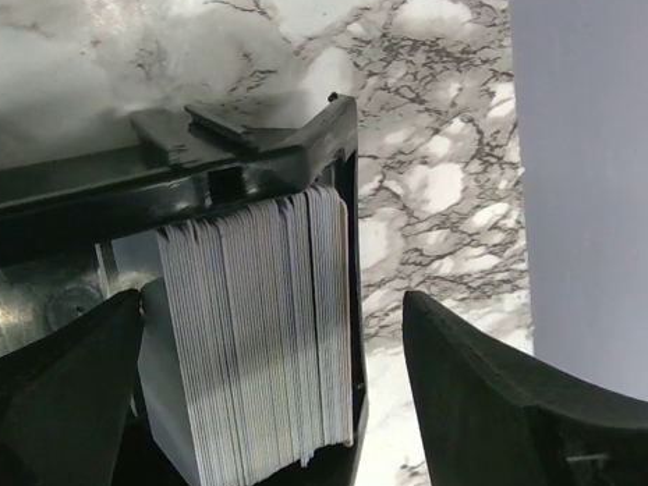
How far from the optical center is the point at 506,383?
3.29 inches

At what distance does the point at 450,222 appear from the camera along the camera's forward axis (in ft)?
0.786

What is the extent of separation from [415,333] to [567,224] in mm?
180

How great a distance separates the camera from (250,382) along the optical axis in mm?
144

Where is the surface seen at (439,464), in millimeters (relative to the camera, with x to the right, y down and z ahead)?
(24, 47, 118)

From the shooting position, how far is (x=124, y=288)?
5.67 inches

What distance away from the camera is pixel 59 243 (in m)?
0.098

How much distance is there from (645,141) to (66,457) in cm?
23.8

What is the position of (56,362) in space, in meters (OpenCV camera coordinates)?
(-0.047, 0.021, 0.093)

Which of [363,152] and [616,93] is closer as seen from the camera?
[363,152]

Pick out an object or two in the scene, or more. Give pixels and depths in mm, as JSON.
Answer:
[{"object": "black rack", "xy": [265, 149], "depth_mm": 116}]

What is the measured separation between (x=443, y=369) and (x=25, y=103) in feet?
0.434

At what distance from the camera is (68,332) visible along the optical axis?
10.9 centimetres

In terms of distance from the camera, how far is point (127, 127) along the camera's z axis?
0.540 ft

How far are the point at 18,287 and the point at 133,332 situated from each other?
55mm

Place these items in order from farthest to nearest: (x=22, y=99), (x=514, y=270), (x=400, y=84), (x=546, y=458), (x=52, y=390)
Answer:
1. (x=514, y=270)
2. (x=400, y=84)
3. (x=22, y=99)
4. (x=52, y=390)
5. (x=546, y=458)

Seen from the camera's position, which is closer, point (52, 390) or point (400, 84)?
point (52, 390)

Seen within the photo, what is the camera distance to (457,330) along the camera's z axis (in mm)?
110
